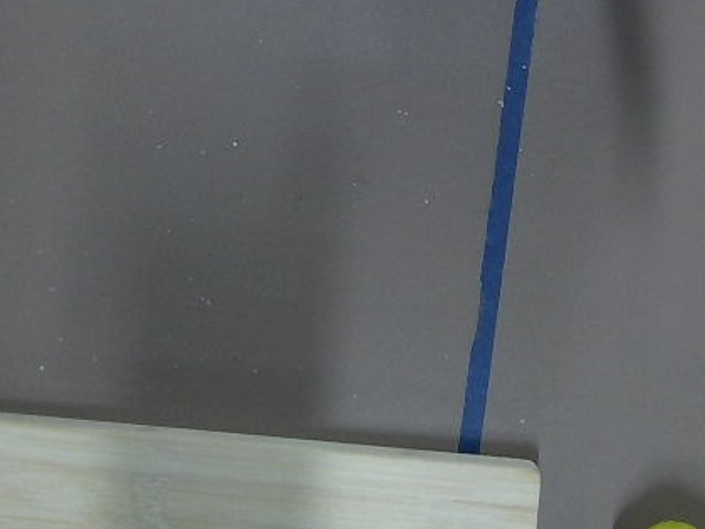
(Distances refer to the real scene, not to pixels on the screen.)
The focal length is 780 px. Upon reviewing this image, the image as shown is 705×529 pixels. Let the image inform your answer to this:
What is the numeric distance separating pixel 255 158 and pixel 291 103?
0.098 feet

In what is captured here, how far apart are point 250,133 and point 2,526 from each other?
0.205 m

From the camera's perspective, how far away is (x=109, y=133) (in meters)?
0.364

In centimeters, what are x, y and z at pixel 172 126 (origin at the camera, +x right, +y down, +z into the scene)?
(-8.2, -6.3, 36.2)

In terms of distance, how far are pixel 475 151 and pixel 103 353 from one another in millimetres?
194

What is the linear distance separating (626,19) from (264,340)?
0.725 feet

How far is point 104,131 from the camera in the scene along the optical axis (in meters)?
0.365

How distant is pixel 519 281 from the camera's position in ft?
1.149

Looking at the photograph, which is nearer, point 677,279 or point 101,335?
point 677,279

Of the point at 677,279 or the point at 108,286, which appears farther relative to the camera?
the point at 108,286

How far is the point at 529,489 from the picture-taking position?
13.44 inches

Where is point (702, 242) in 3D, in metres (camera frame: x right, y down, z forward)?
(0.160, -0.010, 0.342)

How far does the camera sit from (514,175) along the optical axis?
0.348 metres

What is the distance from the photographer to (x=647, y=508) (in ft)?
1.145

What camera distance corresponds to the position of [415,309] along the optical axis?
0.355m

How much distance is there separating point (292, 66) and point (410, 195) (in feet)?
0.261

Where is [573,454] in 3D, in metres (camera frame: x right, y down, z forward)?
(0.101, 0.087, 0.351)

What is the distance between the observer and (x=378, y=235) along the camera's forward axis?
35.5 cm

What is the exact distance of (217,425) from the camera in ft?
1.198

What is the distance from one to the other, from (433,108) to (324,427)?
0.506 ft
